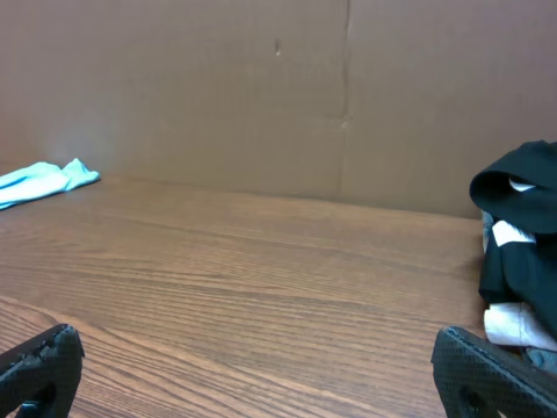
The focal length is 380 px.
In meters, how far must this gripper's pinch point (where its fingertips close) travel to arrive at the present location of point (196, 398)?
0.24

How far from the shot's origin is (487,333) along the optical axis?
1.113ft

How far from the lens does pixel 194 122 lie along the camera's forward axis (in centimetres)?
65.4

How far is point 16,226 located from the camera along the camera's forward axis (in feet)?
1.84

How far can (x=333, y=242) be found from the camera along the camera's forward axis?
525 mm

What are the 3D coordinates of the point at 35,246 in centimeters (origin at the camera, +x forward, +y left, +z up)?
(50.7, 34.2, -5.3)

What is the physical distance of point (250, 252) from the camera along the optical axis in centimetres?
49.8

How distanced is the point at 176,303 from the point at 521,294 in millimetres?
323

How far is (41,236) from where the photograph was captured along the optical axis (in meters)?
0.54

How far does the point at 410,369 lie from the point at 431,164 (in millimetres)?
347

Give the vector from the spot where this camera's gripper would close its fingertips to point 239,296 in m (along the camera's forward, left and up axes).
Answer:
(0.318, 0.037, -0.062)

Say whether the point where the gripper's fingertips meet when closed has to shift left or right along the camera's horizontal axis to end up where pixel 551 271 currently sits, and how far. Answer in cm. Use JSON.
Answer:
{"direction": "right", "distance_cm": 23.4}

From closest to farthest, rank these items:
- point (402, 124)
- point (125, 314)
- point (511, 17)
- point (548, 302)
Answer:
point (548, 302), point (125, 314), point (511, 17), point (402, 124)

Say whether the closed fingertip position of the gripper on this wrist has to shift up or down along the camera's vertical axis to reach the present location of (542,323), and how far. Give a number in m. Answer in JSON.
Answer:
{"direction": "down", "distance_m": 0.055}

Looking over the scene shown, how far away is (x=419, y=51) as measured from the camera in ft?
1.69

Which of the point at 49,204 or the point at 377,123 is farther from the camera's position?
the point at 49,204

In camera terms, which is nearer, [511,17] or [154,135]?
[511,17]

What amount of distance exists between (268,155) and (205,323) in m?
0.34

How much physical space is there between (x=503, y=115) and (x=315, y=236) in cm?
30.2

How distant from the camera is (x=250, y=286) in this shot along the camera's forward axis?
1.414ft

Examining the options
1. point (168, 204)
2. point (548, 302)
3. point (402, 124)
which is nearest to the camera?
point (548, 302)

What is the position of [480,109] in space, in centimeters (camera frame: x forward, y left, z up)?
(52.8, -27.7, 13.6)

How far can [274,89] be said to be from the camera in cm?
58.8

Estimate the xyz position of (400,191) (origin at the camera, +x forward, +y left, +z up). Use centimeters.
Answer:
(61.1, -19.4, 2.9)

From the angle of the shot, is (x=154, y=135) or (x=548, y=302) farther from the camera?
(x=154, y=135)

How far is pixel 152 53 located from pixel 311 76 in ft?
0.89

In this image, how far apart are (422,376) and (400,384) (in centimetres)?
2.2
